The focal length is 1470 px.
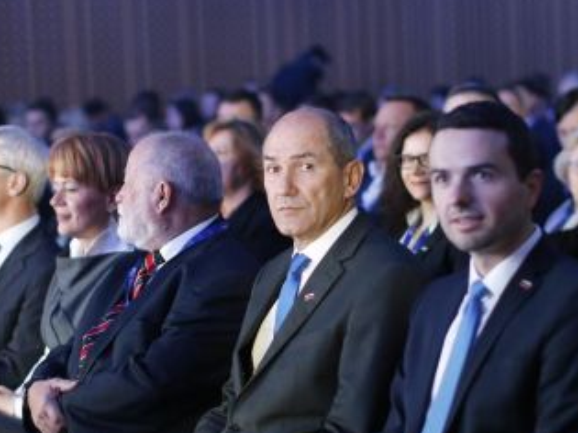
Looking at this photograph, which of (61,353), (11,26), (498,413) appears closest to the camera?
(498,413)

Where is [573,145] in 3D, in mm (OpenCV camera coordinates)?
(1026, -255, 5327)

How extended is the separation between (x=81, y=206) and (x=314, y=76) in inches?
355

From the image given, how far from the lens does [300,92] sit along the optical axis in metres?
13.4

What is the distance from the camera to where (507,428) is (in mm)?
2828

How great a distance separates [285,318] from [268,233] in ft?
6.04

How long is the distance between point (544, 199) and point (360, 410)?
8.64ft

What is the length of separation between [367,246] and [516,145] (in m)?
0.60

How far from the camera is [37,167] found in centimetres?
509

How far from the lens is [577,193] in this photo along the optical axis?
5227 millimetres

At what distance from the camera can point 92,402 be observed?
3928 mm

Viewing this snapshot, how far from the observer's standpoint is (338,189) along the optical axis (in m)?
3.63

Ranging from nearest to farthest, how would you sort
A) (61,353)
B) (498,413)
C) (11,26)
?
1. (498,413)
2. (61,353)
3. (11,26)

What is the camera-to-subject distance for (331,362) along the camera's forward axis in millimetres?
3404

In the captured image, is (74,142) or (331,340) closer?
(331,340)

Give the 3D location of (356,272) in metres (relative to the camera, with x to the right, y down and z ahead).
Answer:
(0.16, 0.13, 3.44)

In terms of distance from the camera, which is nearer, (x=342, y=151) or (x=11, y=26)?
(x=342, y=151)

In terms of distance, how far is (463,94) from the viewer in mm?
5997

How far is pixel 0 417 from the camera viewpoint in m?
4.32

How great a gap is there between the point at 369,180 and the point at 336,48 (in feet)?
30.3

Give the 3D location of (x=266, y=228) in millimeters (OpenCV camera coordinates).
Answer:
(-80, 43, 5343)

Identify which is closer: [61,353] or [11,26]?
[61,353]

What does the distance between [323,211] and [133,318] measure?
2.47 ft
